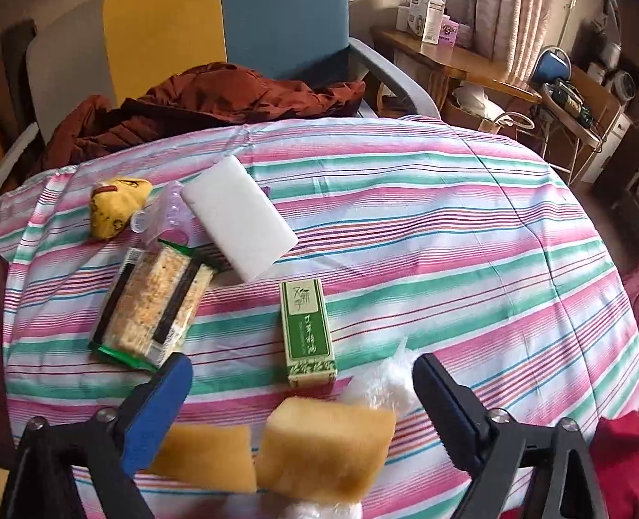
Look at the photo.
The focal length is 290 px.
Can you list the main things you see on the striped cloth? Yellow pouch, clear purplish plastic item, white block, clear-wrapped food packet, green box, two tan blocks, crumpled clear plastic.
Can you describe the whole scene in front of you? My open gripper is over a table covered with a pink, green and white striped cloth, with a green box, a packet, a white block, a yellow pouch and some tan blocks on it. Behind it is a chair with yellow and blue panels and a rust-red garment draped over it. A wooden table with small boxes and a folding stool with things on it stand in the background on the right.
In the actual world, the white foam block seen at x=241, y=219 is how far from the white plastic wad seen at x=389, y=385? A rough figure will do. Approximately 6 inches.
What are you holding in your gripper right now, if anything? Nothing, the jaws are open and empty.
